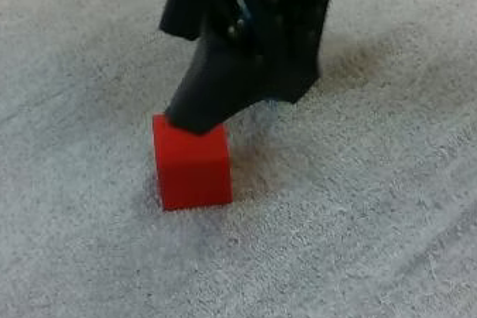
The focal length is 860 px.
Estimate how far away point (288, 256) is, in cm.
46.2
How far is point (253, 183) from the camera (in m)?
0.498
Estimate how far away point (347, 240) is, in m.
0.470
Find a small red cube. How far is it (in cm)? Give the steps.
Position in the image: (192, 163)
Edge pixels: (157, 163), (227, 156)
Size in pixels = sqrt((227 - 157)^2 + (163 - 156)^2) = 70 px
True size ≈ 3.7 cm
Distance = focal length * true size / size in pixels = 860 * 3.7 / 70 = 45.5 cm
